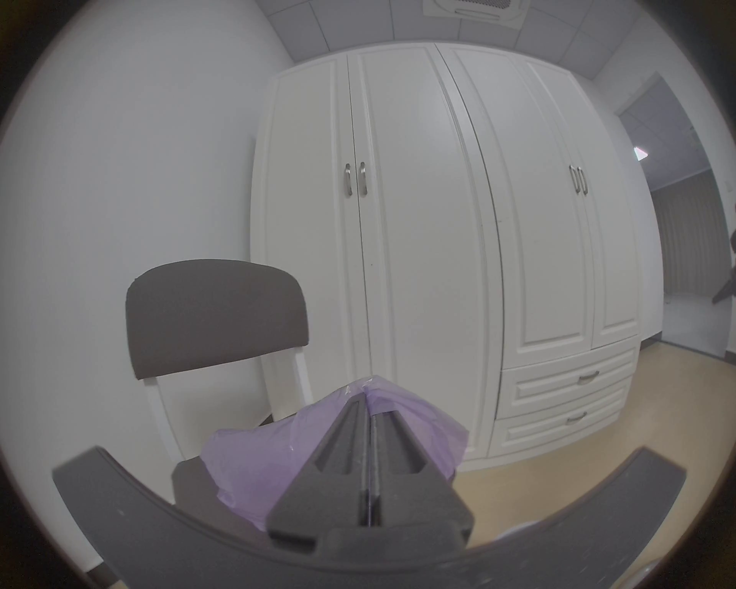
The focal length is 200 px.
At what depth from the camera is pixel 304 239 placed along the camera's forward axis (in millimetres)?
583

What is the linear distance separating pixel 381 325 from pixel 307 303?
23.3 centimetres

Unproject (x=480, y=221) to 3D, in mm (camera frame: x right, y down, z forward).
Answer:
(320, -210, 498)

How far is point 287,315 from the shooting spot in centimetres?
44.1

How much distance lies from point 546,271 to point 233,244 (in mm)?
1140

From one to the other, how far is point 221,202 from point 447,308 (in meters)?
0.91

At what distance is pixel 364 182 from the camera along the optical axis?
0.54m

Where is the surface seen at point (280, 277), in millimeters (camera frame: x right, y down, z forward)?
(-204, -43, 441)

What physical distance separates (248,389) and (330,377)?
19.01 inches

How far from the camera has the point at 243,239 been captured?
758 millimetres

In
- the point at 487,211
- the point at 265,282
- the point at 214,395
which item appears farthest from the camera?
the point at 214,395

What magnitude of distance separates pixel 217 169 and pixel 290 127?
1.084 ft

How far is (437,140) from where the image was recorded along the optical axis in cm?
49.9

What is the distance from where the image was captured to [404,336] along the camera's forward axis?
0.55 meters

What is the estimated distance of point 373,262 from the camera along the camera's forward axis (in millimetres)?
553

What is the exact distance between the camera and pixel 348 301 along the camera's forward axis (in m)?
0.57

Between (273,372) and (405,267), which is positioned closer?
(405,267)

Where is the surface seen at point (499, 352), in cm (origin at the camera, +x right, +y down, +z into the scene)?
(38.8, 16.9, 50.8)

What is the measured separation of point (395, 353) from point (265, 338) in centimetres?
35.0

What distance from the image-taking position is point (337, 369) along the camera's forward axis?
1.935ft

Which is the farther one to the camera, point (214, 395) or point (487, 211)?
point (214, 395)

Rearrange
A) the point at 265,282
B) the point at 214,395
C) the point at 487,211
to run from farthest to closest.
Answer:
1. the point at 214,395
2. the point at 487,211
3. the point at 265,282

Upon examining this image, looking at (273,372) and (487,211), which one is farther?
(273,372)
